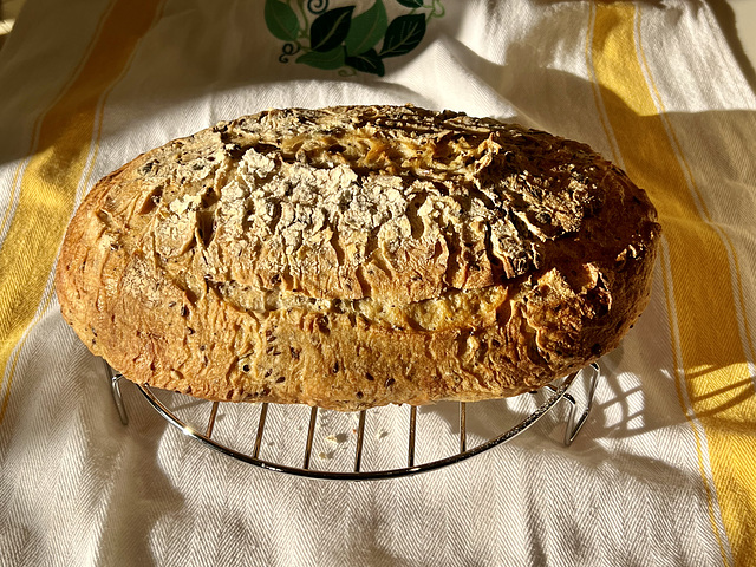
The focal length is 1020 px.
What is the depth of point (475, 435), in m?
0.52
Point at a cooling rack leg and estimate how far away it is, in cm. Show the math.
Pixel: (573, 406)
Opposite edges: (566, 444), (597, 364)
Size in pixels = sqrt((597 - 566)^2 + (444 - 364)^2) = 86 px
True size ≈ 4.3 cm
Distance from the camera = focal length * true size / size in pixels = 1020 * 4.3 / 86 = 51.0 cm
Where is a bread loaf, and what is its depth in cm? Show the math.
Pixel: (358, 258)
Opposite edges: (60, 267), (656, 243)
Size in pixels = sqrt((656 - 60)^2 + (267 - 243)^2) = 596 px
True size ≈ 25.8 cm
Distance from the camera = focal length * true size / size in pixels = 1020 * 25.8 / 596 = 44.2 cm
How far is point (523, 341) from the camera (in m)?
0.44
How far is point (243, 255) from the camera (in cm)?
43.4
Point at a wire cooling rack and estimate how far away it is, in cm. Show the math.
Pixel: (353, 435)
Opposite edges: (123, 421), (584, 421)
Size in pixels = 584 - 123 = 461 px
True size ≈ 23.4 cm
Distance from the camera = focal length * true size / size in pixels = 1020 * 23.4 / 461 = 51.8 cm
